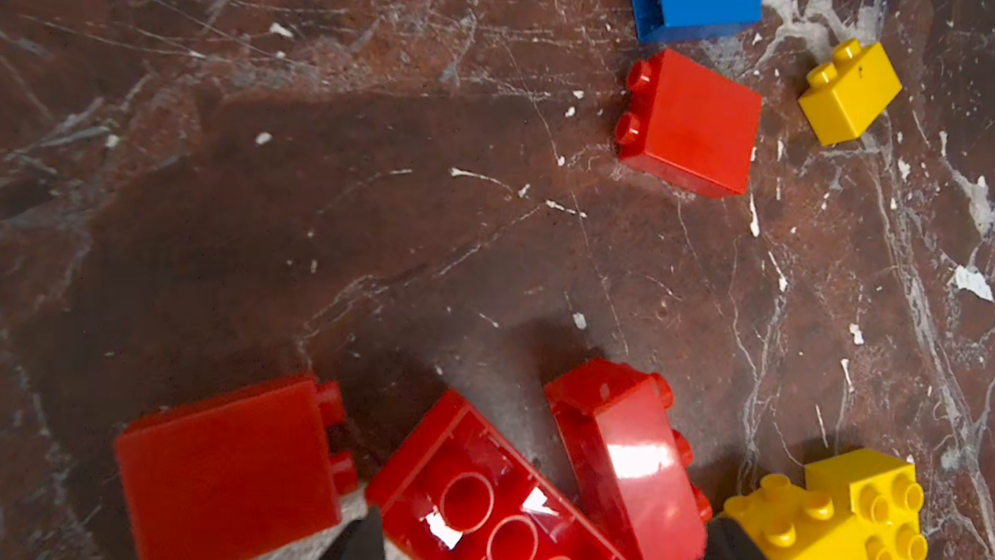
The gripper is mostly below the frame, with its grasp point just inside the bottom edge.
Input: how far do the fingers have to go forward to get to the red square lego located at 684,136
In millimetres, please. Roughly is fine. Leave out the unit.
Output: 103
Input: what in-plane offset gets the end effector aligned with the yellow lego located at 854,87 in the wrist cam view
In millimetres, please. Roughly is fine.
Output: right by 112, up by 38
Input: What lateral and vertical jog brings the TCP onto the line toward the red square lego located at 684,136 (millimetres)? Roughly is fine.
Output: right by 45, up by 32
